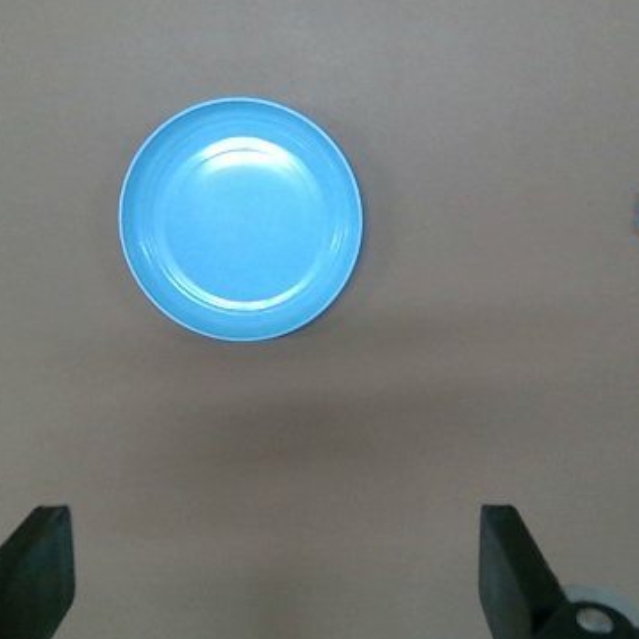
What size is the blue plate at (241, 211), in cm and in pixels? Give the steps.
Actual size ≈ 19.6 cm
Edge pixels: (240, 99), (240, 340)
Size in the image = 340 - 99 = 241 px
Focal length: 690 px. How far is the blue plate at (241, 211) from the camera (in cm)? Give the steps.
Depth = focal length × actual size / size in the image = 690 × 19.6 / 241 = 56.1 cm
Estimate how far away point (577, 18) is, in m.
0.560
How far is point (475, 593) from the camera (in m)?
0.623
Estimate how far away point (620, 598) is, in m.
0.620
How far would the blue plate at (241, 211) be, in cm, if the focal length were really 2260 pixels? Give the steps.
Depth = focal length × actual size / size in the image = 2260 × 19.6 / 241 = 183.8 cm
